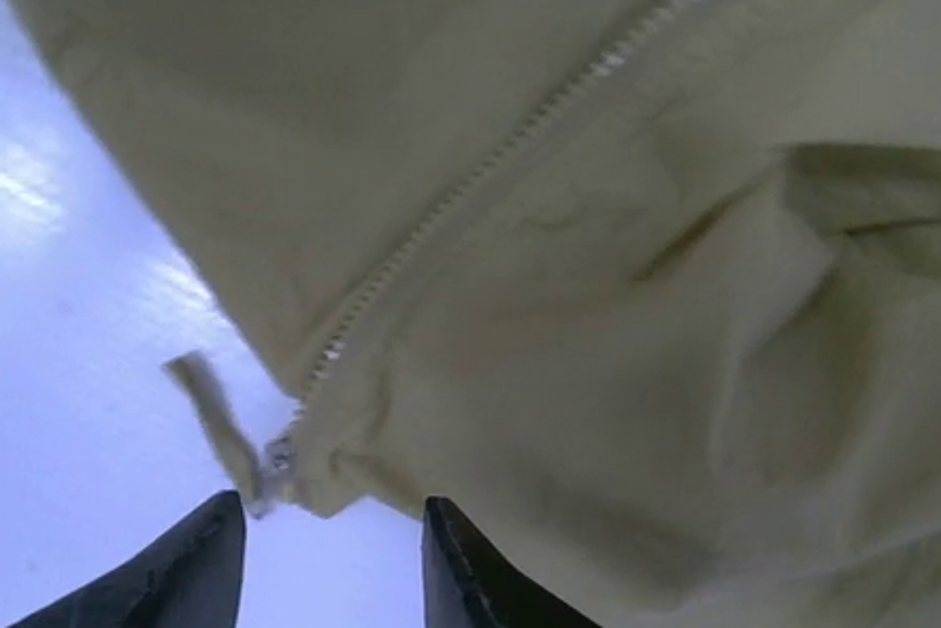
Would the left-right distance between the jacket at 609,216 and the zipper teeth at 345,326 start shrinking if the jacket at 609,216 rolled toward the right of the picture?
No.

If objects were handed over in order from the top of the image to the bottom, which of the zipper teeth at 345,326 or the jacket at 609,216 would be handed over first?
The jacket.

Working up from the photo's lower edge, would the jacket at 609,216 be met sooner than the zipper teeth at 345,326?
No.

